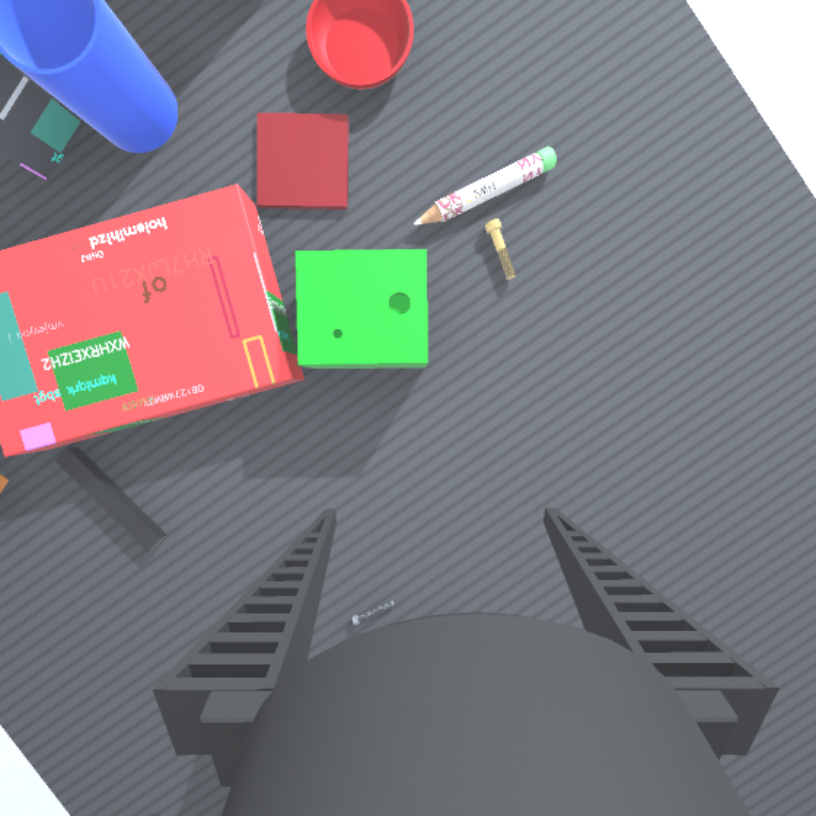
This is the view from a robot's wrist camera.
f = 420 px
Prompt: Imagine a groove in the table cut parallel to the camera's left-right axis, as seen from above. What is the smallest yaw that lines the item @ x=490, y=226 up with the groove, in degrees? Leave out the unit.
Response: 70

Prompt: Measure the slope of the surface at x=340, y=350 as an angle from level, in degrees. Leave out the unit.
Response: 0

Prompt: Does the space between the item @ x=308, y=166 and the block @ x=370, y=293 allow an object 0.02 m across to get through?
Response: yes

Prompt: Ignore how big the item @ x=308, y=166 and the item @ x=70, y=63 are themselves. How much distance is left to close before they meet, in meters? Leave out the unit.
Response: 0.05

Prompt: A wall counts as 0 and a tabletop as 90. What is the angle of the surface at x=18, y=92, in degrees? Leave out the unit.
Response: 0

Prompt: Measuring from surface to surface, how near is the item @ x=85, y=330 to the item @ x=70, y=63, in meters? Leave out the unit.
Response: 0.05

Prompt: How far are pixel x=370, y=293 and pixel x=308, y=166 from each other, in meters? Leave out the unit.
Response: 0.10

